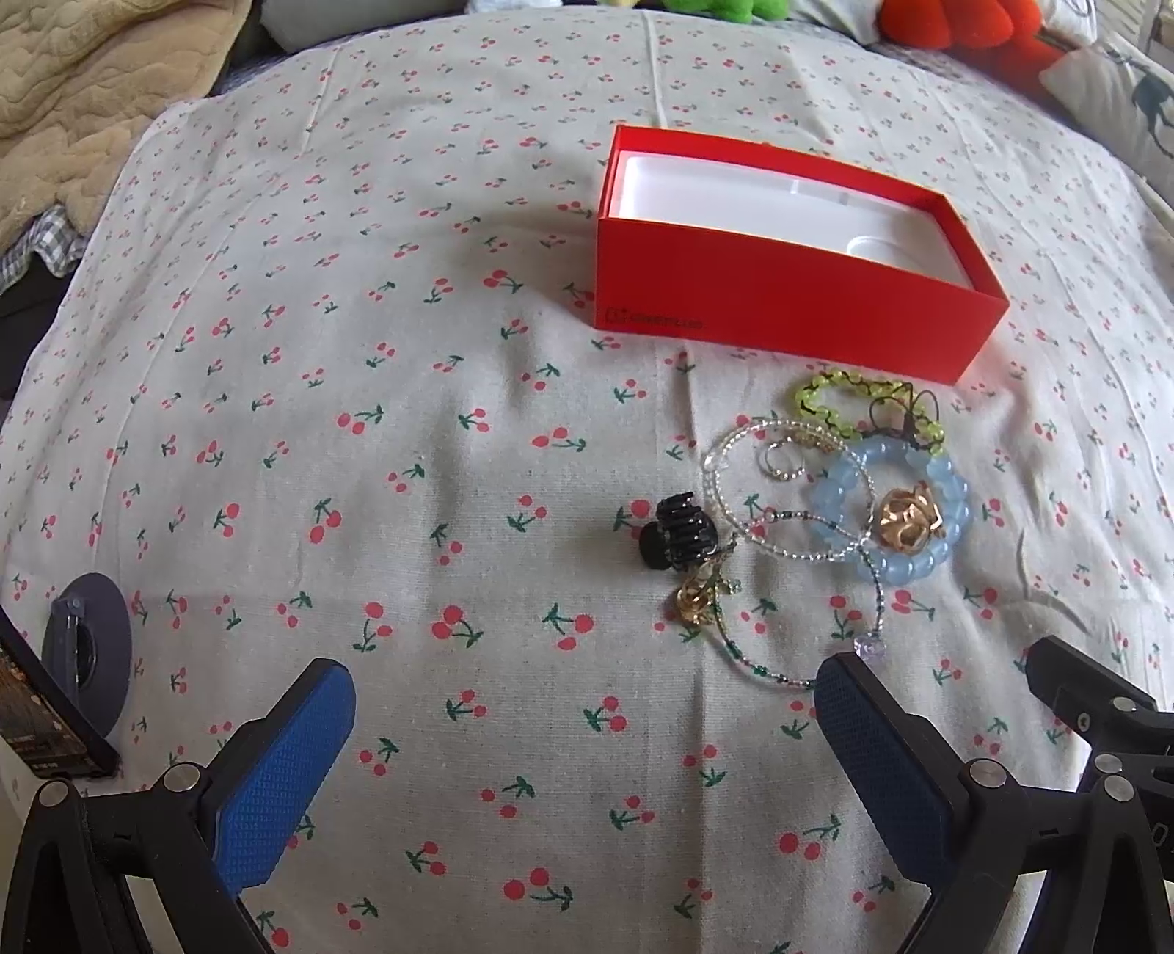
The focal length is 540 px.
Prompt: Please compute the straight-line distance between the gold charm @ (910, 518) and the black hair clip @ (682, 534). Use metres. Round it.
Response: 0.09 m

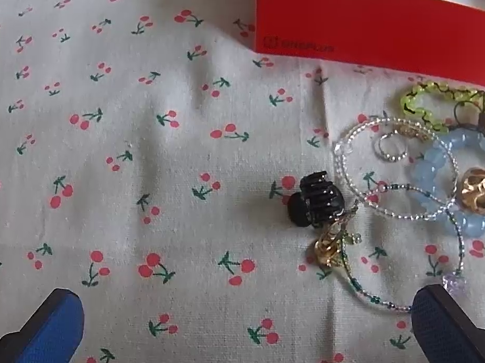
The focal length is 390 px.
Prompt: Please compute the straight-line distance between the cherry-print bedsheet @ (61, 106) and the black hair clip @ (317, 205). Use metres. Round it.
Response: 0.15 m

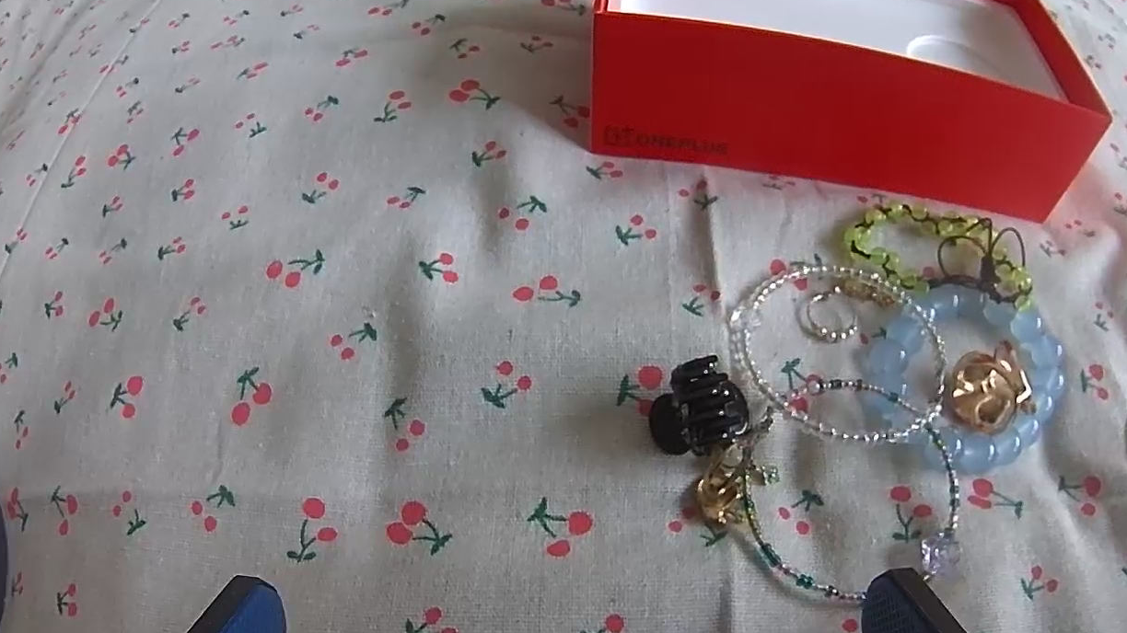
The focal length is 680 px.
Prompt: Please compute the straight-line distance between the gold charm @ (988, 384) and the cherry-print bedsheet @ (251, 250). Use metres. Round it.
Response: 0.24 m

